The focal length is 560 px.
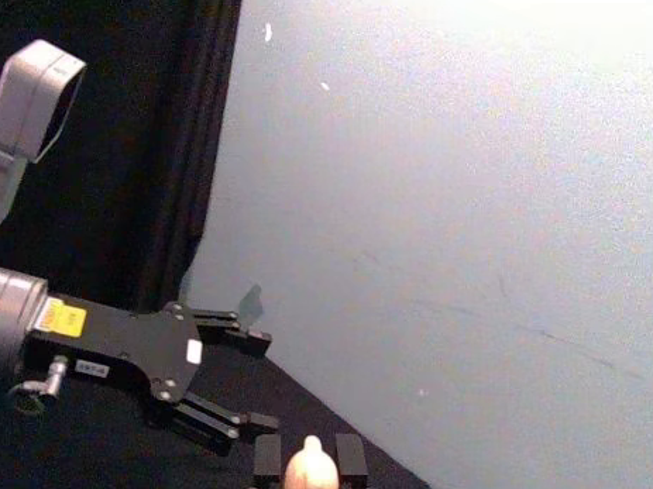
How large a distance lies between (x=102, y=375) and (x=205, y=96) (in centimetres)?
69.7

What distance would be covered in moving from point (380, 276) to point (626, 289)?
0.251 m

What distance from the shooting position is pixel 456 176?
553 millimetres

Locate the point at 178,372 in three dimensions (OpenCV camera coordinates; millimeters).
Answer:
(-84, 73, 307)

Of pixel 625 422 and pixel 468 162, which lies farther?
pixel 468 162

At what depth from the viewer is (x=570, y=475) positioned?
16.93 inches

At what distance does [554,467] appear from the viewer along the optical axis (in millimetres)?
440

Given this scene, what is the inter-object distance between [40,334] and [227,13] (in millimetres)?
767

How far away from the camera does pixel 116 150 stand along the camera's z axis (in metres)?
0.891

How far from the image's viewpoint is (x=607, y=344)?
42.6cm

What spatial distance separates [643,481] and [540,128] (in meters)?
0.284

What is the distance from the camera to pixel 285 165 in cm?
78.0

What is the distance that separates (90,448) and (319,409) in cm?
26.9

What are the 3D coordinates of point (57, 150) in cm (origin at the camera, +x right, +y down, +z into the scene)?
(-41.8, -14.7, 83.8)

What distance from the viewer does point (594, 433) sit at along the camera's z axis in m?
0.422

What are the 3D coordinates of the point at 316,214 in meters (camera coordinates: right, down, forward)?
(-0.014, -0.037, 0.713)

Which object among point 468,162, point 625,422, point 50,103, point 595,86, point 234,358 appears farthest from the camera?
point 234,358

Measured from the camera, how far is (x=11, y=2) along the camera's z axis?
76.2 cm

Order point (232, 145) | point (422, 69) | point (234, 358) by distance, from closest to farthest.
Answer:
point (422, 69)
point (234, 358)
point (232, 145)

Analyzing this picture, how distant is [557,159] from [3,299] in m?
0.422

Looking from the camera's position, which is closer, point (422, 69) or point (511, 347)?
point (511, 347)

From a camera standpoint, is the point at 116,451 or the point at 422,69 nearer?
the point at 116,451

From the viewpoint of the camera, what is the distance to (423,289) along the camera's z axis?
0.564 metres
